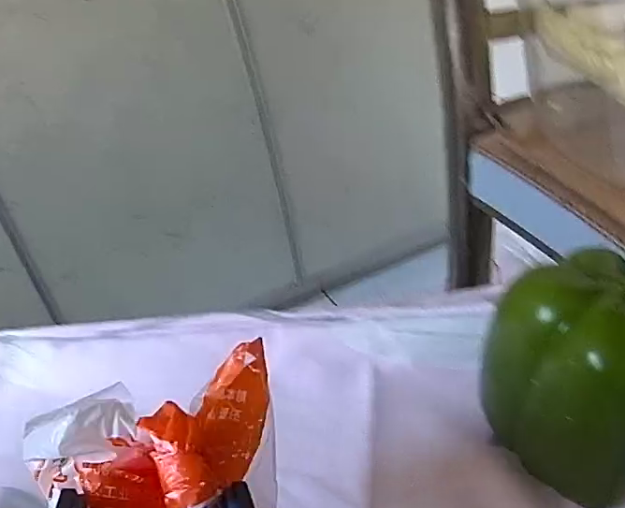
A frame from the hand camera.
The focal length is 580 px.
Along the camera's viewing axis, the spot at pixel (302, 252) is 38 inches out.
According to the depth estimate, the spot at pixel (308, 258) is 39 inches from the camera.
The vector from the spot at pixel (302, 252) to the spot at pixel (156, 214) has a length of 10 inches.
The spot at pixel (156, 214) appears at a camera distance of 32 inches.
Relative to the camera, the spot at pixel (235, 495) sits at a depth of 4 inches.
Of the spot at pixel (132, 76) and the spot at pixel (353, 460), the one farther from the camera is the spot at pixel (132, 76).
